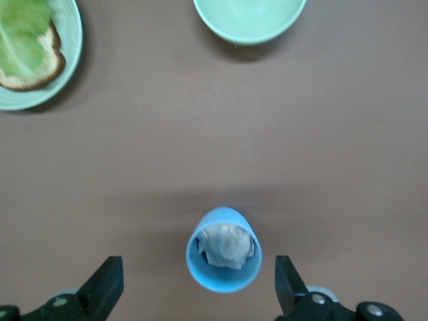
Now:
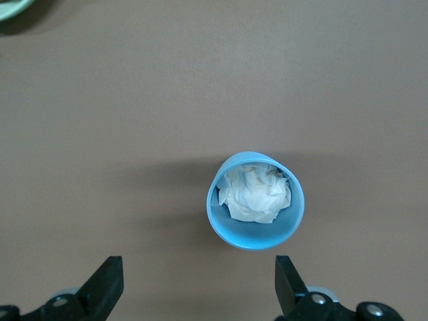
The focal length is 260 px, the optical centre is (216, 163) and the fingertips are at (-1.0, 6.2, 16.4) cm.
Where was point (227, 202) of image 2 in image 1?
[205, 251]
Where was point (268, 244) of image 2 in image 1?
[236, 287]
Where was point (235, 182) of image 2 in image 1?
[211, 235]
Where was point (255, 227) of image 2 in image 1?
[226, 273]
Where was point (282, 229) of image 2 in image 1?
[246, 275]
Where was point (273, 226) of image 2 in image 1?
[240, 273]
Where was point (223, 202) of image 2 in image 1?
[201, 250]
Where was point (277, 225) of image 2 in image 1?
[243, 272]
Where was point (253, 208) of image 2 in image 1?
[225, 257]
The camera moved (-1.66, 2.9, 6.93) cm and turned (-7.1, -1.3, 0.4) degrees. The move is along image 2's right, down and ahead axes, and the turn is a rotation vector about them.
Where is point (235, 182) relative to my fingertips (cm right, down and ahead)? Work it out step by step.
Same point in image 1: (211, 235)
Lens distortion: small
Corrected for the turn = (211, 235) rotated by (7.1, 1.3, -0.4) degrees = (217, 201)
Parallax in y = 201 - 182 = 19 px
Pixels from centre = 201 - 163 = 38 px
Depth = (focal length × move down - pixels from centre × move ahead) / parallax = (260 × 2.9 - 38 × 6.93) / 19 = (754 - 263.34) / 19 = 490.66 / 19 = 25.8 cm
Right of the camera = (x - centre x) × depth / focal length = (235 - 216) × 25.8 / 260 = 1.9 cm
Down from the camera = (y - centre y) × depth / focal length = (182 - 163) × 25.8 / 260 = 1.9 cm
From the fingertips = (right, down, depth) - fingertips = (1.9, 1.9, 25.8) - (-1.0, 6.2, 16.4) = (2.9, -4.3, 9.4) cm
Would closing now pinch that exact spot? no
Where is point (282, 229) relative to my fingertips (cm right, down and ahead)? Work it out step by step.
Same point in image 1: (246, 275)
Lens distortion: small
Corrected for the turn = (246, 275) rotated by (7.1, 1.3, -0.4) degrees = (251, 239)
Parallax in x = 251 - 282 = -31 px
Pixels from centre = 251 - 216 = 35 px
Depth = (focal length × move right - pixels from centre × move ahead) / parallax = (260 × (-1.66) - 35 × 6.93) / (-31) = (-431.6 - 242.55) / (-31) = -674.15 / (-31) = 21.7 cm
Right of the camera = (x - centre x) × depth / focal length = (282 - 216) × 21.7 / 260 = 5.5 cm
Down from the camera = (y - centre y) × depth / focal length = (229 - 163) × 21.7 / 260 = 5.5 cm
From the fingertips = (right, down, depth) - fingertips = (5.5, 5.5, 21.7) - (-1.0, 6.2, 16.4) = (6.5, -0.7, 5.3) cm
Would closing now pinch that exact spot? no
